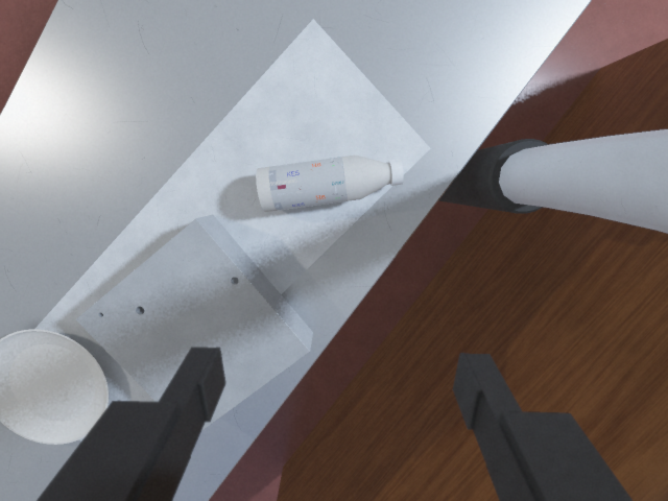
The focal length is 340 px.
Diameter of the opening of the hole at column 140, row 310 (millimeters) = 11 mm
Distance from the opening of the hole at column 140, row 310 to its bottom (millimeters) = 13 mm
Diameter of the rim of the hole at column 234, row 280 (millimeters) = 9 mm
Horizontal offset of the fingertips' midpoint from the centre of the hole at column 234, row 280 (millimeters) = 130 mm
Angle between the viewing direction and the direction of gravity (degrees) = 11 degrees
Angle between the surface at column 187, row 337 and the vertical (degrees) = 90 degrees
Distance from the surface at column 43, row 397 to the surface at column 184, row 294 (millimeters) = 299 mm
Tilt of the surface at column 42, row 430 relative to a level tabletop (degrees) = 24 degrees
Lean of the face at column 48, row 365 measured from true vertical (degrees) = 90 degrees
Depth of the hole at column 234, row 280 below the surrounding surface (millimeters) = 6 mm
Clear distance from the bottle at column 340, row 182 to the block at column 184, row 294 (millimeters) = 62 mm
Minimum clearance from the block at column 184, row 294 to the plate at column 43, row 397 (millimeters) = 54 mm
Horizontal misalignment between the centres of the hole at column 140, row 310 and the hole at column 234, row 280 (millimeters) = 122 mm
